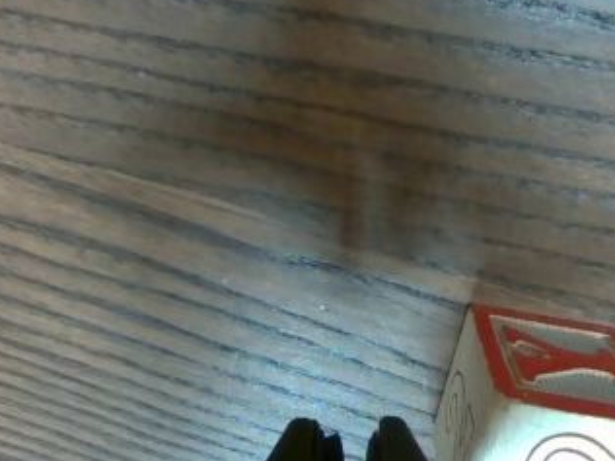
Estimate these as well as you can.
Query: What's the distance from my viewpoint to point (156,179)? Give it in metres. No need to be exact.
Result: 0.12 metres
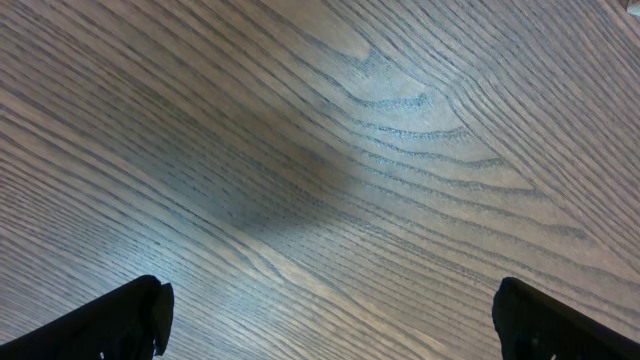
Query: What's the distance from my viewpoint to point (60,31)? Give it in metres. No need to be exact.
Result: 0.15 metres
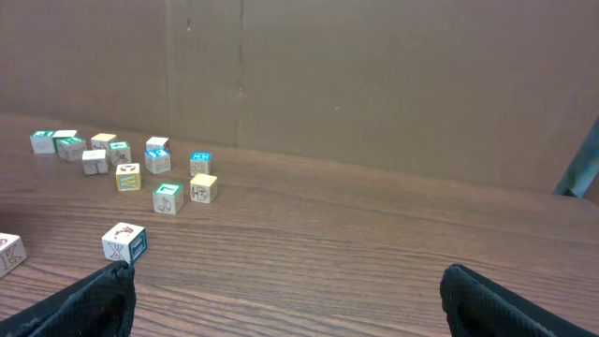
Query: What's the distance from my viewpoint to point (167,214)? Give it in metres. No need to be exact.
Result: 0.41 metres
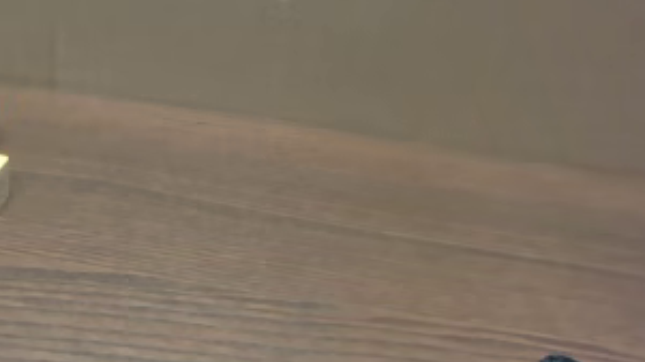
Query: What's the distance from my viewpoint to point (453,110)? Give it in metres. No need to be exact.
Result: 0.65 metres
